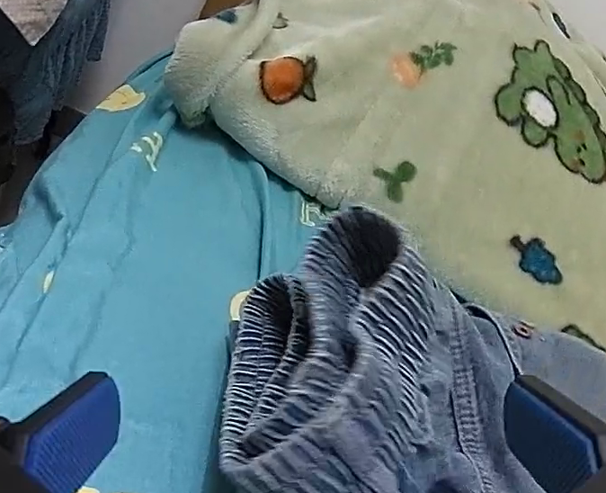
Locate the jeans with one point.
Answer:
[352, 385]

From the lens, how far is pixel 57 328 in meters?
0.350

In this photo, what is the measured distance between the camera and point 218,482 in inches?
12.55

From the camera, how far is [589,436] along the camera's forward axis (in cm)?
10.4

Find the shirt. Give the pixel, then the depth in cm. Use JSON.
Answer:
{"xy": [119, 259], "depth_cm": 42.6}

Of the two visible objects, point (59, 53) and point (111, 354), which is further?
point (59, 53)

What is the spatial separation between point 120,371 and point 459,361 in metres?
0.177

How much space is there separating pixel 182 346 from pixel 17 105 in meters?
0.532

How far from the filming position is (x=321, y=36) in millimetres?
628

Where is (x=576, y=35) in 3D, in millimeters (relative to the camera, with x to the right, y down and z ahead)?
(456, -350, 1015)

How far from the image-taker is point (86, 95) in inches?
45.77

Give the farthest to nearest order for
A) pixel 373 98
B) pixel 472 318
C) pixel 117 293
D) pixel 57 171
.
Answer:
pixel 373 98 → pixel 57 171 → pixel 117 293 → pixel 472 318

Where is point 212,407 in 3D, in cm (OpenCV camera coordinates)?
(-4.9, 8.8, 35.8)

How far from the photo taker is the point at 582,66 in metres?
0.766

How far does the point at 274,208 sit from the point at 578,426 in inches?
18.57

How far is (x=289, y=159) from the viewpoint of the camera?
1.930 feet

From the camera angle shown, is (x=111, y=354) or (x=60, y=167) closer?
(x=111, y=354)

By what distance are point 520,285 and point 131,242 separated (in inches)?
13.50

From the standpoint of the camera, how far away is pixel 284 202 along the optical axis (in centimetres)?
58.6
